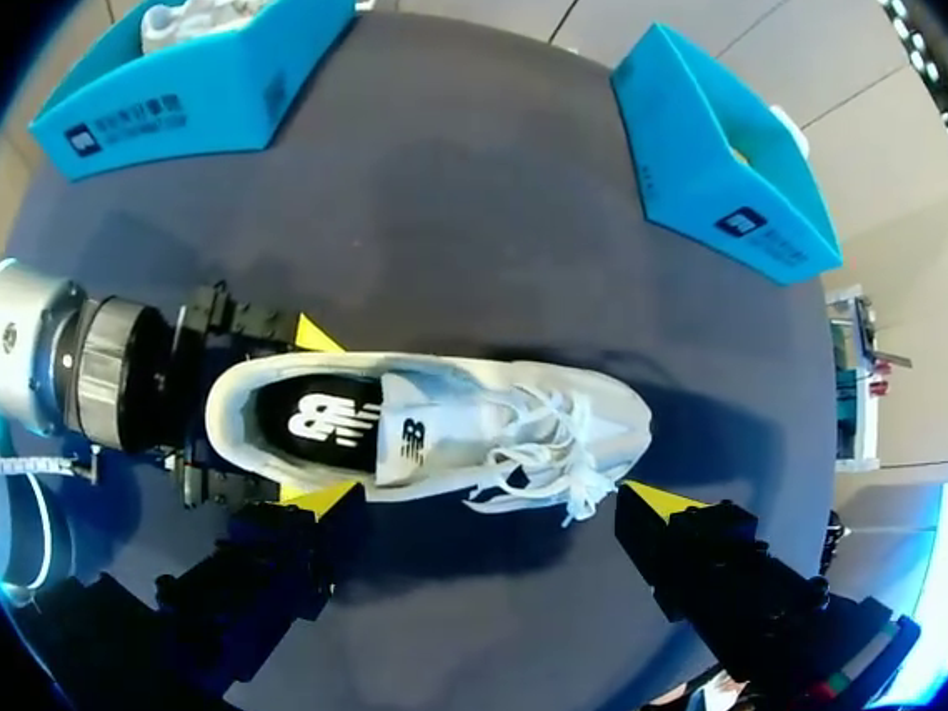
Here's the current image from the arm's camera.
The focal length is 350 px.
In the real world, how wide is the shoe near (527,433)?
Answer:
6.7 cm
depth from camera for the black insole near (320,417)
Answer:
19.2 cm
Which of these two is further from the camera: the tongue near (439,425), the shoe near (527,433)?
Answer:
the shoe
